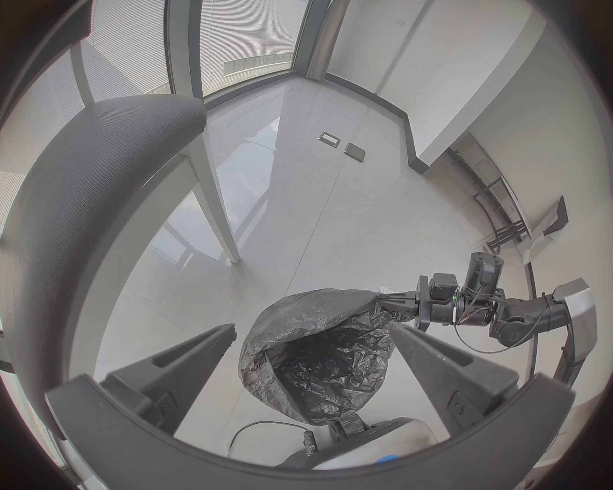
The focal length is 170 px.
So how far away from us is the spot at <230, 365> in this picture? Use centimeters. I'd say 38.7 cm.
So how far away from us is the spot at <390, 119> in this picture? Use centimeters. I'd say 140.3 cm.
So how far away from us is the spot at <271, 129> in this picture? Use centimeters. I'd say 80.8 cm.
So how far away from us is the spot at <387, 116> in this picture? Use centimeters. I'd say 142.0 cm.
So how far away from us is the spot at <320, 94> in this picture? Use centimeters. I'd say 120.4 cm.
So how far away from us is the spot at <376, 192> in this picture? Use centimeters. I'd say 81.4 cm.
